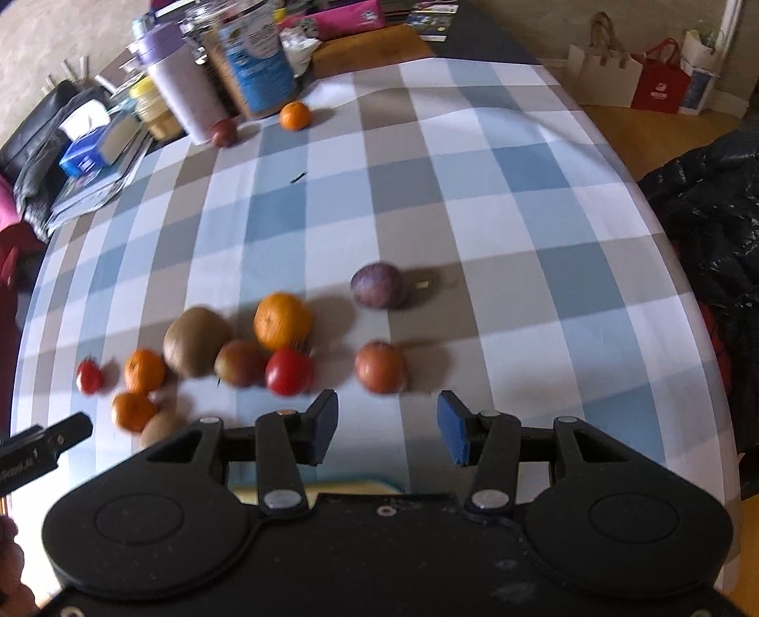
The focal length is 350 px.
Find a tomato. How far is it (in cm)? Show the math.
Pixel: (288, 369)
Opposite edges: (289, 348), (289, 396)
Size in the image = 396 - 348 = 48 px
Actual size: about 3.4 cm
Distance from the camera = focal length * actual size / size in the image = 350 * 3.4 / 48 = 24.8 cm
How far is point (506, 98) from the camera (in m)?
0.366
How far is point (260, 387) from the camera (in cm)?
26.2
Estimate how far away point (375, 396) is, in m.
0.248
